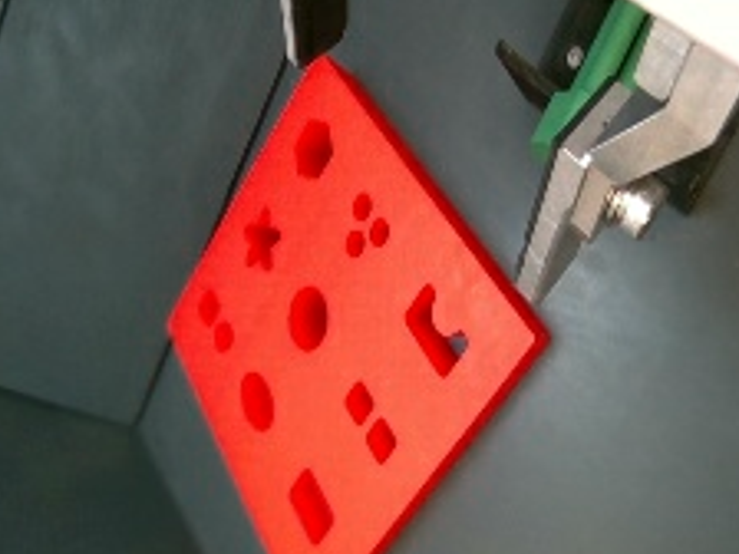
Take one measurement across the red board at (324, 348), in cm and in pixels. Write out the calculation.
Actual span ≈ 24.3 cm
Edges: (207, 254), (456, 455)
Span in the image = √((456 - 207)² + (455 - 254)²) = 320 px
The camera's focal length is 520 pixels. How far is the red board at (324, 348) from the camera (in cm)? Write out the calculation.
Depth = focal length · actual span / span in the image = 520 · 24.3 / 320 = 39.5 cm
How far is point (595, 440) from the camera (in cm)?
32.8
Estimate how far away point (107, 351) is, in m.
0.512
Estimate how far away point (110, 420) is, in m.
0.533
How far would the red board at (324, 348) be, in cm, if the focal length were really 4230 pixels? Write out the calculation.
Depth = focal length · actual span / span in the image = 4230 · 24.3 / 320 = 321.2 cm
